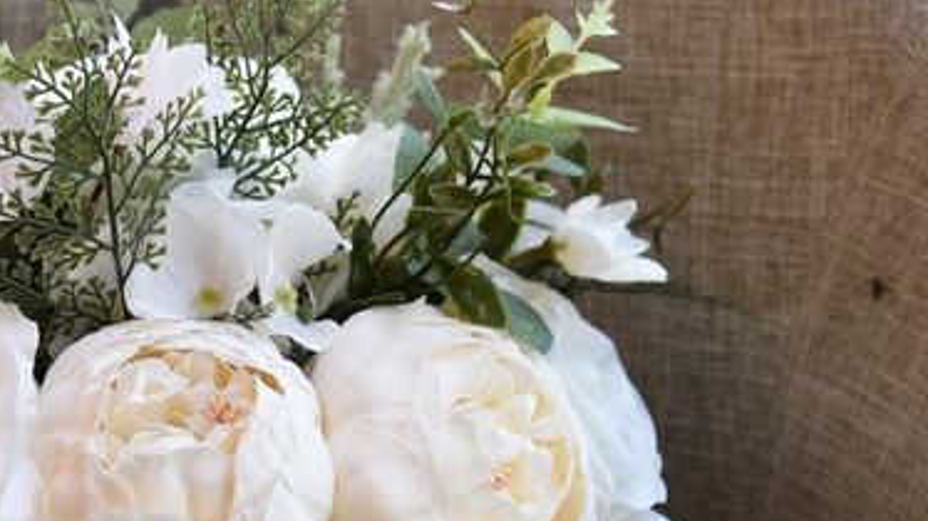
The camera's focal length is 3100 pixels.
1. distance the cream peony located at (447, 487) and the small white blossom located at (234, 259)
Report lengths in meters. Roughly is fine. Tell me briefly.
About 0.08 m apart.
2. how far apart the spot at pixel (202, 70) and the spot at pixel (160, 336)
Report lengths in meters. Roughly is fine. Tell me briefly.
roughly 0.07 m
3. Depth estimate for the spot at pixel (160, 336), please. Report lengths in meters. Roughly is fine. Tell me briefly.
The spot at pixel (160, 336) sits about 0.73 m away.
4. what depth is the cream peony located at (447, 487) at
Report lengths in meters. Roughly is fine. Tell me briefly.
Estimated at 0.73 m.
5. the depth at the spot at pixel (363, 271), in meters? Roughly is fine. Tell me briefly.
Roughly 0.78 m from the viewpoint.
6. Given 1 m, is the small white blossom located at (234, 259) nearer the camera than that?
Yep
